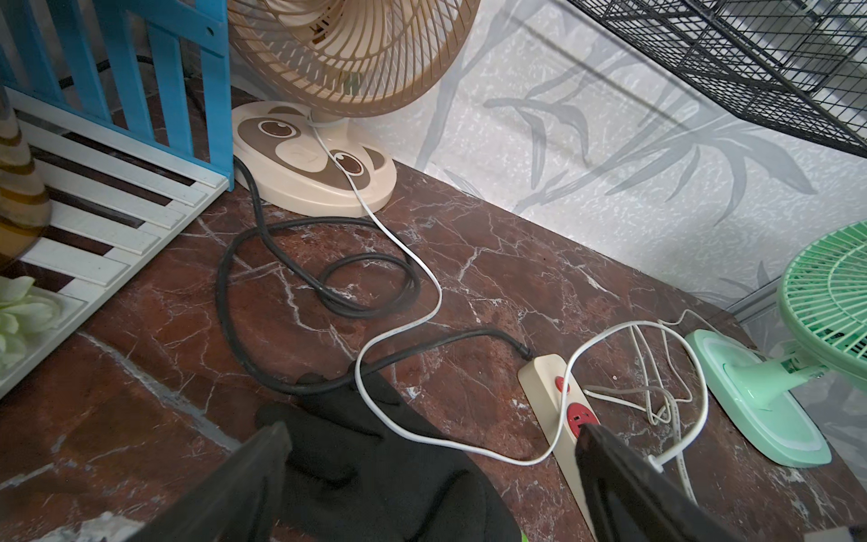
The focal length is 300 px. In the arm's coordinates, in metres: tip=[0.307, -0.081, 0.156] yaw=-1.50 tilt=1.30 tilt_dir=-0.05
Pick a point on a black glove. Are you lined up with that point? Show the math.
Black glove: at (371, 486)
Going straight down, the gripper lands at: (343, 520)
Gap right in the picture ≈ 0.015 m
Gap up in the picture ≈ 0.017 m
Picture right, in the arm's axes = (cos(yaw), sin(yaw)) = (cos(-1.50), sin(-1.50)) = (0.071, -0.997)
Picture up, in the arm's axes = (-sin(yaw), cos(yaw)) = (0.997, 0.071)
Move = gap right × picture right + gap up × picture up = 0.015 × (0.071, -0.997) + 0.017 × (0.997, 0.071) = (0.018, -0.014) m
Target = tip + move = (0.307, -0.081) + (0.018, -0.014) = (0.325, -0.095) m
Distance to move = √(0.018² + (-0.014)²) = 0.023 m
Lined up (within 0.02 m)? 0.023 ≥ 0.02, so no
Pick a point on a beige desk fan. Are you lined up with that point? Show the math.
Beige desk fan: at (353, 57)
Going straight down, the gripper lands at: (343, 520)
Gap right in the picture ≈ -0.082 m, ignoring height (the point only appears right of the landing spot because of the viewpoint)
Gap up in the picture ≈ 0.292 m
Picture right, in the arm's axes = (cos(yaw), sin(yaw)) = (cos(-1.50), sin(-1.50)) = (0.071, -0.997)
Picture up, in the arm's axes = (-sin(yaw), cos(yaw)) = (0.997, 0.071)
Move = gap right × picture right + gap up × picture up = -0.082 × (0.071, -0.997) + 0.292 × (0.997, 0.071) = (0.285, 0.102) m
Target = tip + move = (0.307, -0.081) + (0.285, 0.102) = (0.592, 0.021) m
Distance to move = √(0.285² + 0.102²) = 0.303 m
Lined up (within 0.02 m)? 0.303 ≥ 0.02, so no
